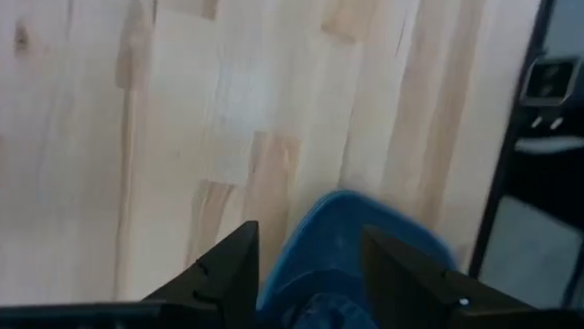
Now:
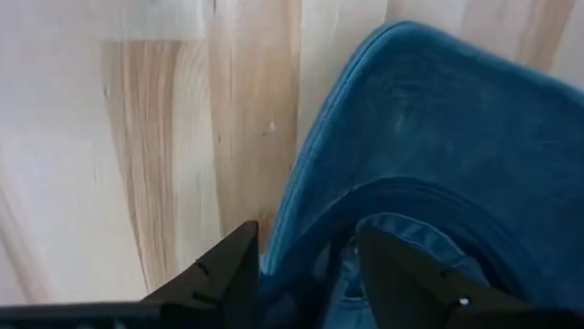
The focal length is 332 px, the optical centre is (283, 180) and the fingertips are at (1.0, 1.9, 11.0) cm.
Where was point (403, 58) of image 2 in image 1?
[343, 208]
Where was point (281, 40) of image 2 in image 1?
[282, 192]
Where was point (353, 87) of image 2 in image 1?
[314, 219]
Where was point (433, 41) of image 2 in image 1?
[359, 202]
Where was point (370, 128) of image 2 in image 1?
[321, 244]
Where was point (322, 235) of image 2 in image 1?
[290, 298]
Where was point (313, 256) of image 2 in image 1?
[283, 310]
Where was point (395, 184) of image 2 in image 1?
[335, 278]
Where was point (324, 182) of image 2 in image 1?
[294, 264]
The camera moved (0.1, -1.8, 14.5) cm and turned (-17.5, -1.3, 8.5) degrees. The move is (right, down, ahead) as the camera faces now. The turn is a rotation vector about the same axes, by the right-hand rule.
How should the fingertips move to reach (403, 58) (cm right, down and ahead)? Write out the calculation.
In image 1: (343, 208)
Lens distortion: small
With the camera's turn undone = (343, 208) rotated by (17.5, 1.3, -8.5) degrees = (348, 95)
Shift in x = 348 - 403 = -55 px
Pixels from centre = 348 - 283 = 65 px
Depth = (focal length * move right - pixels from centre * move ahead) / shift = (332 * 0.1 - 65 * 14.5) / (-55) = (33.2 - 942.5) / (-55) = -909.3 / (-55) = 16.5 cm
Right of the camera = (x - centre x) * depth / focal length = (403 - 283) * 16.5 / 332 = 6.0 cm
Down from the camera = (y - centre y) * depth / focal length = (58 - 180) * 16.5 / 332 = -6.1 cm
Offset = (right, down, depth) - fingertips = (6.0, -6.1, 16.5) - (1.0, 1.9, 11.0) = (5.0, -8.0, 5.5) cm
Between the fingers? no
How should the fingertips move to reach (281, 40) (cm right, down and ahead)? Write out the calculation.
In image 1: (282, 192)
Lens distortion: small
With the camera's turn undone = (282, 192) rotated by (17.5, 1.3, -8.5) degrees = (284, 88)
Shift in y = 88 - 40 = 48 px
Pixels from centre = 88 - 180 = -92 px
Depth = (focal length * move down - pixels from centre * move ahead) / shift = (332 * (-1.8) - (-92) * 14.5) / 48 = (-597.6 - (-1334)) / 48 = 736.4 / 48 = 15.3 cm
Right of the camera = (x - centre x) * depth / focal length = (281 - 283) * 15.3 / 332 = -0.1 cm
Down from the camera = (y - centre y) * depth / focal length = (40 - 180) * 15.3 / 332 = -6.5 cm
Offset = (right, down, depth) - fingertips = (-0.1, -6.5, 15.3) - (1.0, 1.9, 11.0) = (-1.1, -8.4, 4.3) cm
Between the fingers? no
